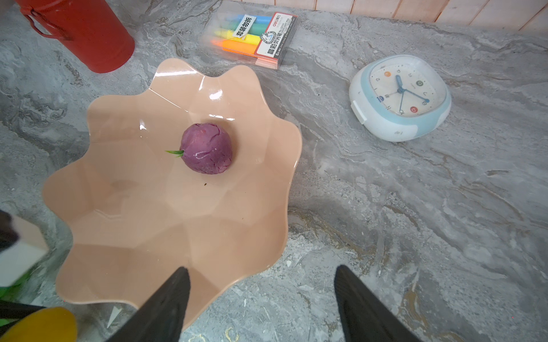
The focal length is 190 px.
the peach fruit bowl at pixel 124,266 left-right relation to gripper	Left.
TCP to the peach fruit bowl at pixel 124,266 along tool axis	6.4 cm.
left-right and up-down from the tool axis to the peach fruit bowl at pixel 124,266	Left: 12.9 cm and down: 7.6 cm.
